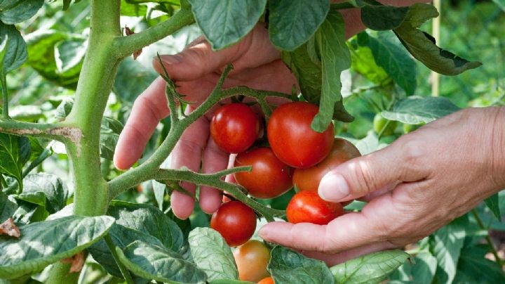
Prompt: Find the depth of the green leaf @ (331,71). Measure in centimeters.
Response: 50.2 centimeters

Prompt: What's the length of the vector from the ripe red tomato @ (298,135) to the green leaf @ (331,71), in centimeters?
Response: 7.7 centimeters

Prompt: the depth at the surface at (459,153), in centimeters?
Response: 59.2 centimeters

Prompt: Identify the one closer to the camera: the cluster of tomatoes or the surface at (374,139).
Response: the cluster of tomatoes

Prompt: Estimate the true distance between the surface at (374,139) and the cluster of tomatoes @ (276,166). Measure in centimeters.
Response: 21.2 centimeters

Prompt: Is it more than 20 centimeters from the camera to the ripe red tomato @ (298,135)? Reply YES or NO.
Response: YES

Prompt: depth from camera for the surface at (291,128)
Measure in centimeters.
Response: 57.3 centimeters

Prompt: Report the depth value at the surface at (306,148). Measure in centimeters.
Response: 57.3 centimeters

